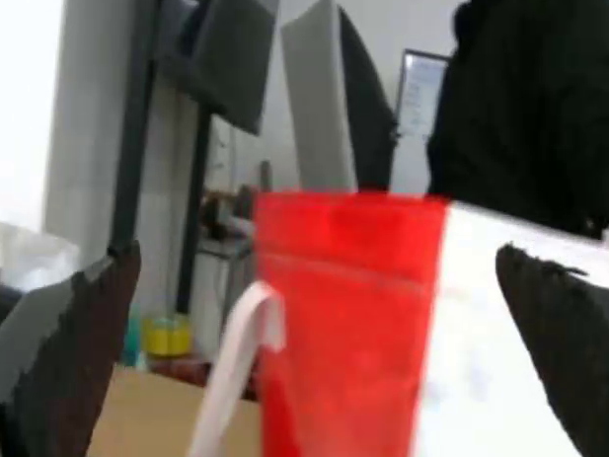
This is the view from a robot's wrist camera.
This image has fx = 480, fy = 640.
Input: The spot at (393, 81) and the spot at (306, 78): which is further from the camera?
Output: spot at (393, 81)
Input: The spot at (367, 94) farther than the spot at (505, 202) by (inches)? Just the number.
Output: 33.2
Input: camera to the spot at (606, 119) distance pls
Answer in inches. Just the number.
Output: 31.1
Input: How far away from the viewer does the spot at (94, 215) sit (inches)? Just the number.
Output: 38.9
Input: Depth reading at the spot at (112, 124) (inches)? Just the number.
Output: 39.6
